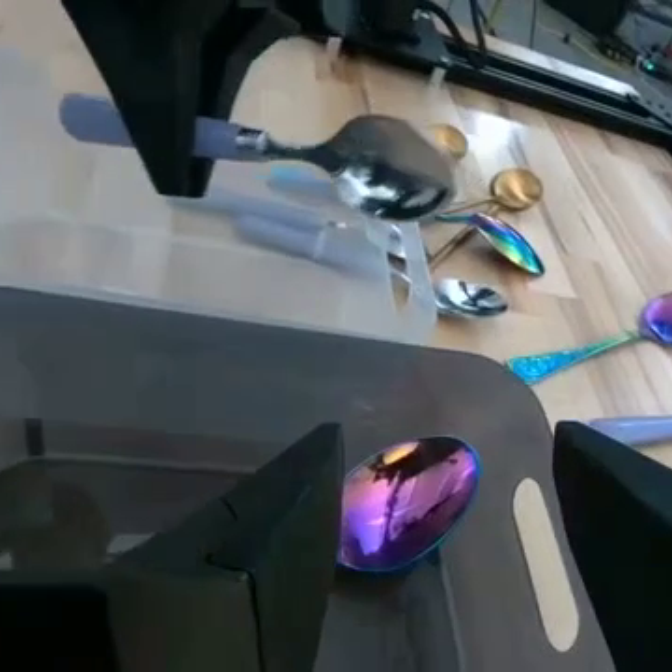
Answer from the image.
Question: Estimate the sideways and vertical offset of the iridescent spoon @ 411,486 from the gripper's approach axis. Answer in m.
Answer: left: 0.007 meters, down: 0.069 meters

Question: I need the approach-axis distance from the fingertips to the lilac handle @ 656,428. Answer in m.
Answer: around 0.216 meters

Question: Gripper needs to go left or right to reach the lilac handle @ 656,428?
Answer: right

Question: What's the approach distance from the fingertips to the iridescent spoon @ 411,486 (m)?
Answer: around 0.088 meters

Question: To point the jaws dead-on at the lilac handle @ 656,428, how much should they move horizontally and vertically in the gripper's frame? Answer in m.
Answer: right: 0.138 meters, down: 0.116 meters

